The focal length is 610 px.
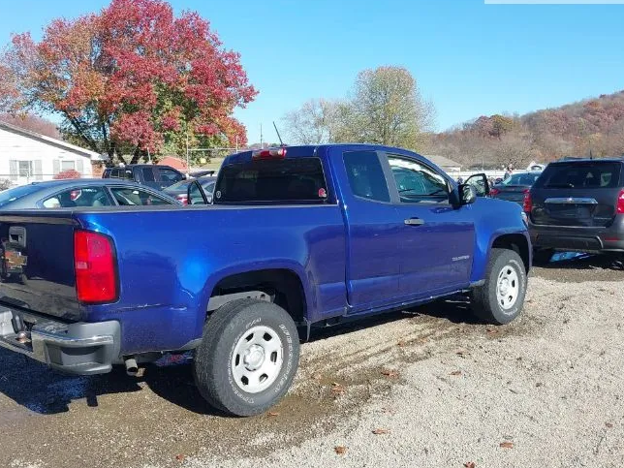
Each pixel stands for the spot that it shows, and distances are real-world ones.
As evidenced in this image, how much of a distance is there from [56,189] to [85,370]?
4972 millimetres

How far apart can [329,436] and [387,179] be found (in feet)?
7.88

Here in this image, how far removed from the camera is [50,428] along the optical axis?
13.3ft

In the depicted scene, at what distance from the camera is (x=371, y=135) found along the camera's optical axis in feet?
180

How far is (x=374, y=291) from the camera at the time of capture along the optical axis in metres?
5.13

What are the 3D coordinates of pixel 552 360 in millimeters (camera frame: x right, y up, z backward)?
(2142, -1131, -5433)

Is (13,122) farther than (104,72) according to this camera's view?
Yes

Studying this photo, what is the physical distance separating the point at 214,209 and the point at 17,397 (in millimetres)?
2239

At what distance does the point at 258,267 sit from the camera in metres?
4.14

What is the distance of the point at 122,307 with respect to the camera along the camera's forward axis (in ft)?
11.7

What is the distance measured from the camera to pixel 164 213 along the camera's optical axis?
3.74m

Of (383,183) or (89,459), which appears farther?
(383,183)

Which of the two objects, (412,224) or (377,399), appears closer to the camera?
(377,399)

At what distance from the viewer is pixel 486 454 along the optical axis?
367 cm

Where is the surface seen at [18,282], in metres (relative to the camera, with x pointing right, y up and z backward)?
(-1.97, -0.33, -4.07)

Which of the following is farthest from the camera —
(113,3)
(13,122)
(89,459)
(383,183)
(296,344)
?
(13,122)

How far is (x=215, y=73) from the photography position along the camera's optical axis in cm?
3368

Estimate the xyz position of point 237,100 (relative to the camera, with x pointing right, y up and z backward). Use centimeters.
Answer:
(-428, 769, -3553)

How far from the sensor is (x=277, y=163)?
17.7ft

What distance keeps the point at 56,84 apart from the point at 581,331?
3231 centimetres

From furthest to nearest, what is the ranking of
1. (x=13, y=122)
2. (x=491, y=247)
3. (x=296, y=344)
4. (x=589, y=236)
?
(x=13, y=122) → (x=589, y=236) → (x=491, y=247) → (x=296, y=344)

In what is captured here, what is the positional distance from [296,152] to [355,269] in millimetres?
1128

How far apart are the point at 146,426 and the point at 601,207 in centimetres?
789
